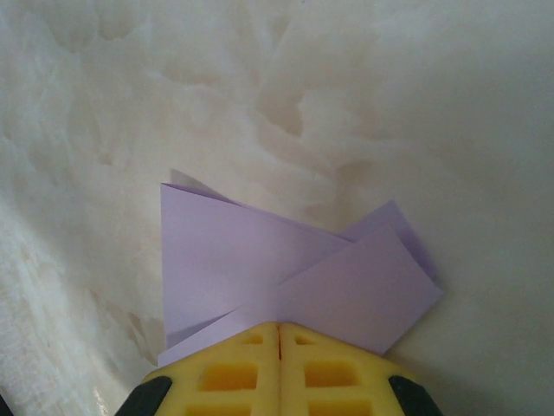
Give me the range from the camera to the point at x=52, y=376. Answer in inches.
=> The point at x=52, y=376 sits about 9.9 inches away.
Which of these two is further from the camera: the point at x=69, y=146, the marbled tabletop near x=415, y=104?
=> The point at x=69, y=146 is farther.
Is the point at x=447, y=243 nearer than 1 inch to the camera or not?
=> no
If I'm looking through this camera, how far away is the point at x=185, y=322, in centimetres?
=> The camera is 11.7 centimetres from the point at x=185, y=322.
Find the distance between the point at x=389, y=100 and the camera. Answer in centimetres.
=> It's 6.3 centimetres away.
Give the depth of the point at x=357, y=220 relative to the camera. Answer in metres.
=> The point at x=357, y=220 sits about 0.072 metres away.
